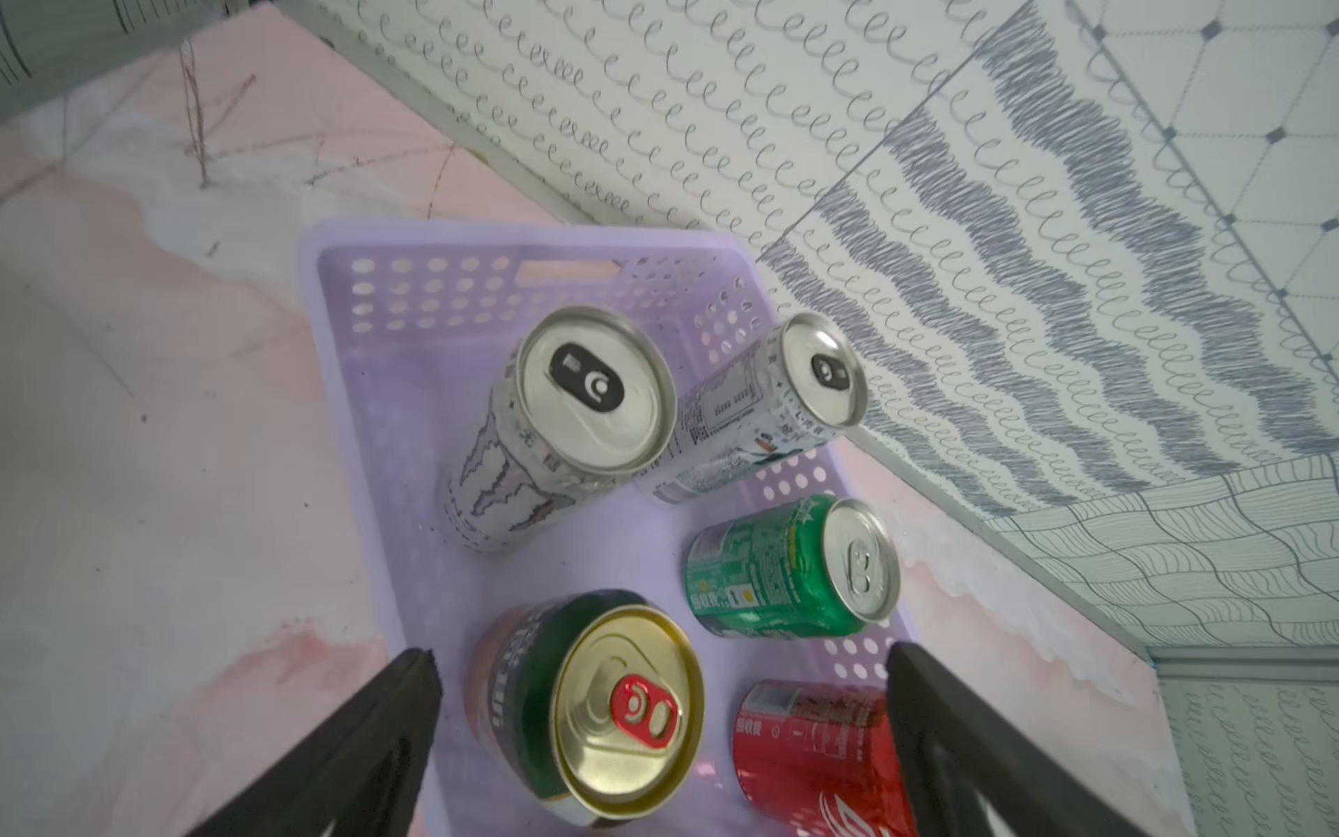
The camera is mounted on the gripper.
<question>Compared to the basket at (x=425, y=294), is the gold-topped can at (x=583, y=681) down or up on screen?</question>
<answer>down</answer>
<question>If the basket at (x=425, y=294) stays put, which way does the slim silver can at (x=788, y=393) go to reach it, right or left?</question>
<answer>left</answer>
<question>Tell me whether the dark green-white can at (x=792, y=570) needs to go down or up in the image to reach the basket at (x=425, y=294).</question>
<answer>up</answer>
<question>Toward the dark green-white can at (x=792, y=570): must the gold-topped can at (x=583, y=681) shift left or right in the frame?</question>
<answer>right</answer>
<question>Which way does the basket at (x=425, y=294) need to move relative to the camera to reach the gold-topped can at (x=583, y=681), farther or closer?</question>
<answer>closer</answer>
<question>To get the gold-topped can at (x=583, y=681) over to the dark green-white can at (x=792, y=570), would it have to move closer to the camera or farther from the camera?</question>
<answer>farther</answer>
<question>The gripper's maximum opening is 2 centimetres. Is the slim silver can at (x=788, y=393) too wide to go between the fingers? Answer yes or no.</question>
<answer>yes</answer>
